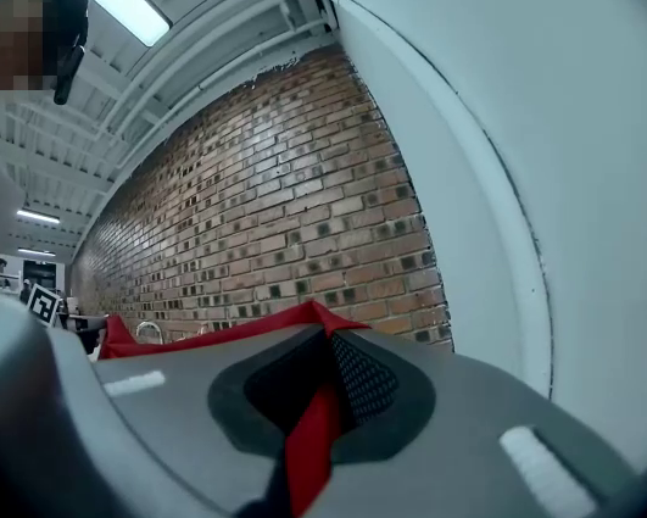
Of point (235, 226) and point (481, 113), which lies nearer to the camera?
That's point (481, 113).

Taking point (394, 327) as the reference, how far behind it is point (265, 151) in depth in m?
Depth difference is 0.184 meters.

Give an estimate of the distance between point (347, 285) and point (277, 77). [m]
That's roughly 1.229 meters.

